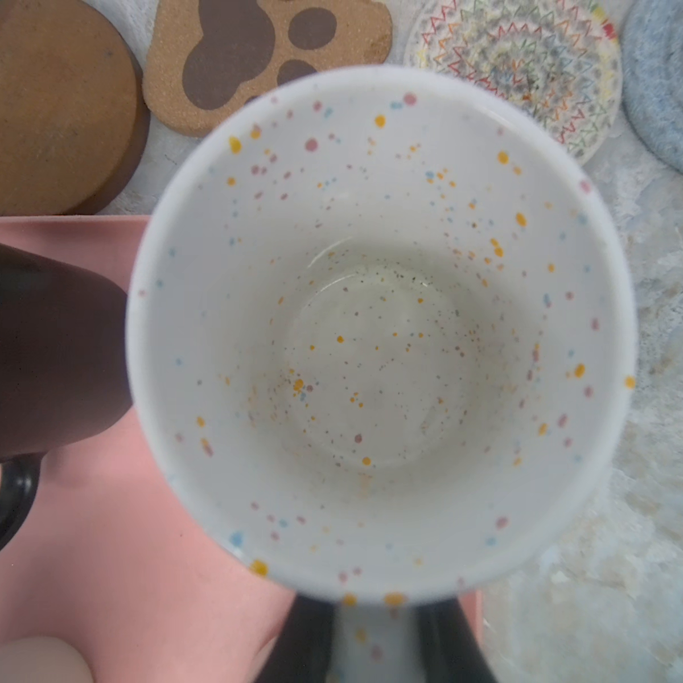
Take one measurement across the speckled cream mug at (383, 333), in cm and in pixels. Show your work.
True span ~ 8.3 cm
Opposite edges: (203, 527), (558, 146)
Apparent span = sqrt((558 - 203)**2 + (527 - 146)**2) = 521 px
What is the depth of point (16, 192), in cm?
18.9
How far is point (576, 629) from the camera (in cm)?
18.0
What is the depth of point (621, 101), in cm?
18.8
